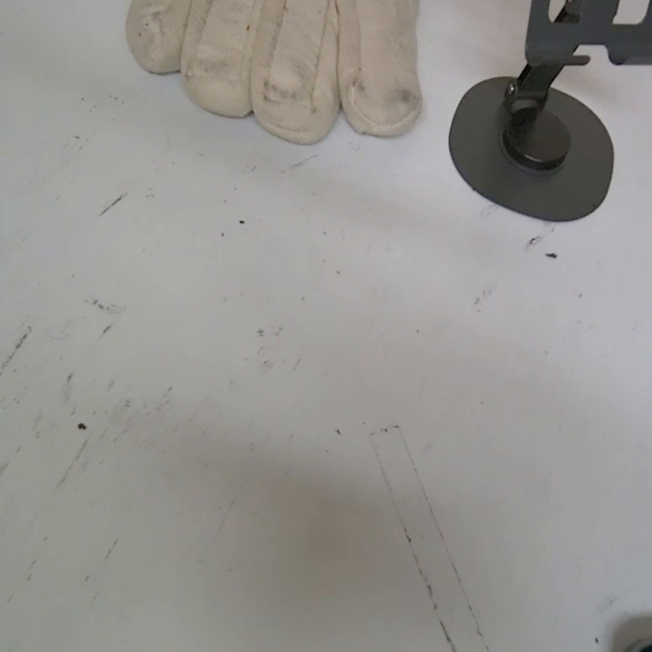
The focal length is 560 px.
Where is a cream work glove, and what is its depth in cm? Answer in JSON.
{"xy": [275, 1], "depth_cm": 26.6}
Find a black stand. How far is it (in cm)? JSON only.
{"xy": [533, 154], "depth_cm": 26.8}
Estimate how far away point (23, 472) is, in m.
0.190
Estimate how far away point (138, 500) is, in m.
0.192
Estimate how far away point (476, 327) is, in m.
0.235
